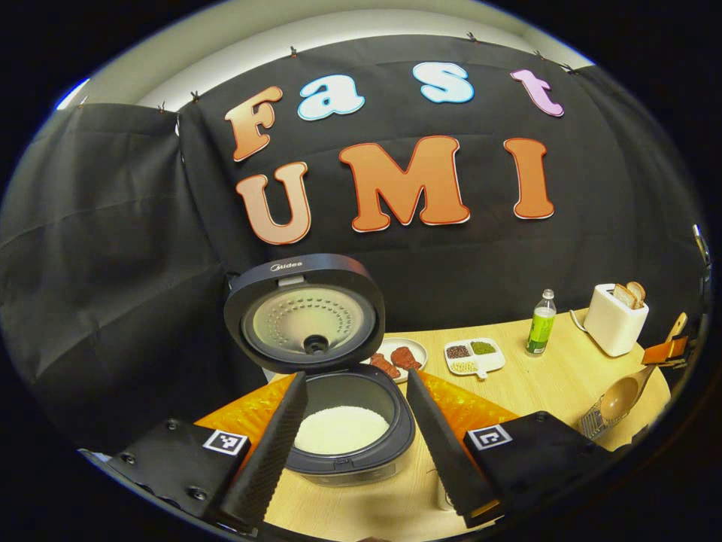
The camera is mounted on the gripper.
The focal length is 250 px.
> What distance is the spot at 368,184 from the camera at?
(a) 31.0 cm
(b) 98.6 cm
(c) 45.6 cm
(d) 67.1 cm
(d)
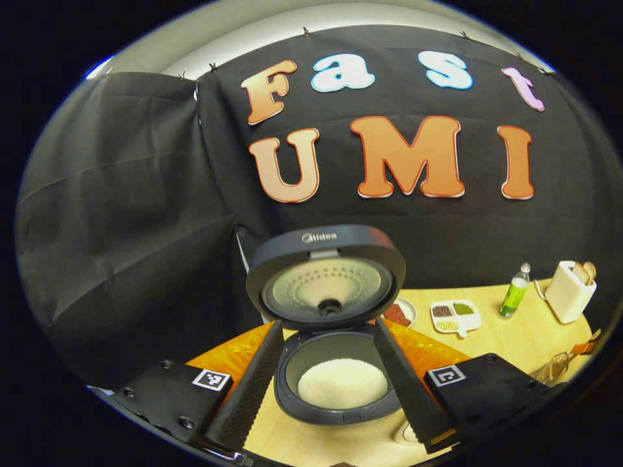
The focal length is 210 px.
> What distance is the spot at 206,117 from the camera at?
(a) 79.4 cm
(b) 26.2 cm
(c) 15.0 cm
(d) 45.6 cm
(a)
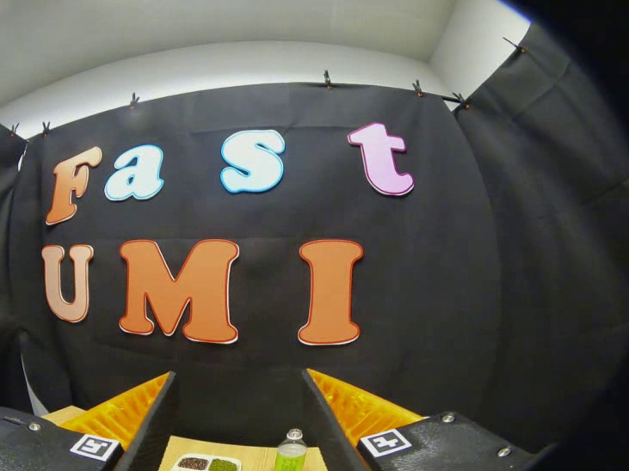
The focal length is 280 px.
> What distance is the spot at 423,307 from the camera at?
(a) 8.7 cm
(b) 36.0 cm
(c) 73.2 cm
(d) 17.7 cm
(c)
